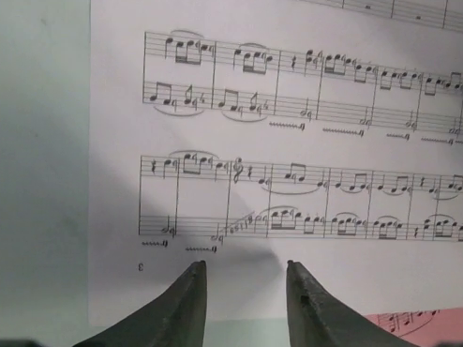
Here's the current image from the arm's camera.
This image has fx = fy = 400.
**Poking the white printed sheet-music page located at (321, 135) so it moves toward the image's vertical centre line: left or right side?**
right

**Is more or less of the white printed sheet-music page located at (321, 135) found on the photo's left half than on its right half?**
less

